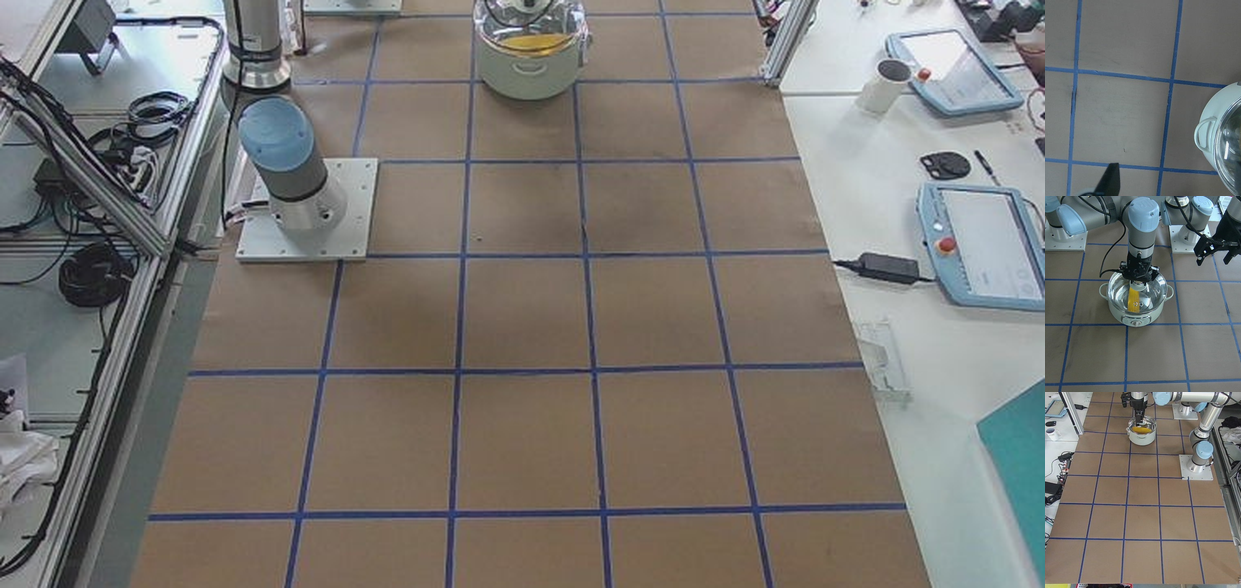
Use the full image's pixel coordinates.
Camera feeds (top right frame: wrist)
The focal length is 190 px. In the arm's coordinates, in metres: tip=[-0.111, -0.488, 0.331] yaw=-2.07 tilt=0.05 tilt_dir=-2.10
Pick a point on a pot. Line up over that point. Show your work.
Pot: at (1209, 118)
Spot straight below the gripper: (1159, 107)
Error right in the picture ≈ 0.096 m
Error up in the picture ≈ -0.009 m
Picture right, in the arm's axes = (cos(yaw), sin(yaw)) = (cos(-2.07), sin(-2.07)) = (-0.479, -0.878)
Picture up, in the arm's axes = (-sin(yaw), cos(yaw)) = (0.878, -0.479)
Move = error right * picture right + error up * picture up = 0.096 * (-0.479, -0.878) + (-0.009) * (0.878, -0.479) = (-0.054, -0.080) m
New position = tip + move = (-0.111, -0.488) + (-0.054, -0.080) = (-0.165, -0.568) m
Distance to move = sqrt((-0.054)^2 + (-0.080)^2) = 0.097 m
Lined up already (within 0.02 m)? 0.097 >= 0.02, so no
